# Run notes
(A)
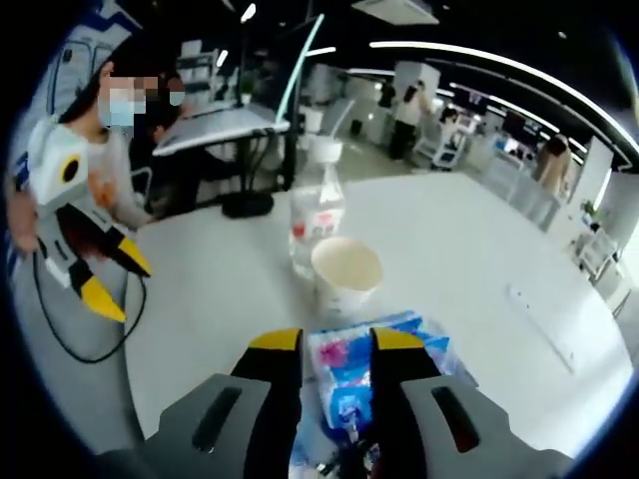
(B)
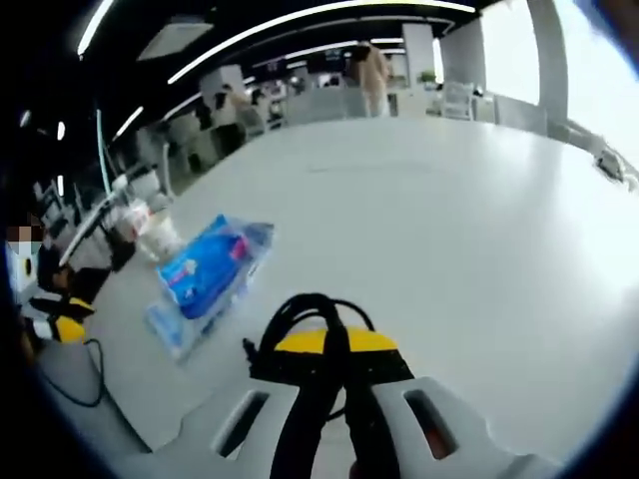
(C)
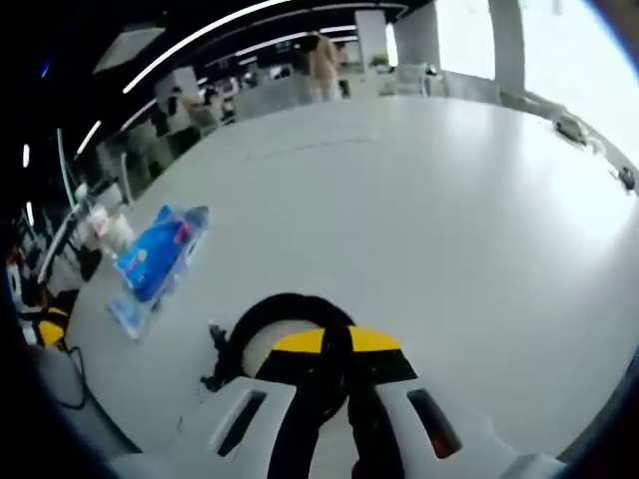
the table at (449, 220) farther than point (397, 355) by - 0.135 m
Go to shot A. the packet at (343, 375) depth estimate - 0.140 m
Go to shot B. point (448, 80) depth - 3.021 m
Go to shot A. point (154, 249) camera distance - 0.265 m
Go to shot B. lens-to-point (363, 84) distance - 2.058 m
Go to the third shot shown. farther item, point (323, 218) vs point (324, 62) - Point (324, 62)
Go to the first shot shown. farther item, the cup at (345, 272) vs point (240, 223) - Point (240, 223)
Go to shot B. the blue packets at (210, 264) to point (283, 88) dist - 3.628 m
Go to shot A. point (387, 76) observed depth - 3.127 m
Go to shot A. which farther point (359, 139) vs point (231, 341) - Point (359, 139)
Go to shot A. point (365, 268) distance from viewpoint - 0.213 m
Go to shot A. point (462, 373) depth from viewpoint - 0.156 m
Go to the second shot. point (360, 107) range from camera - 0.928 m
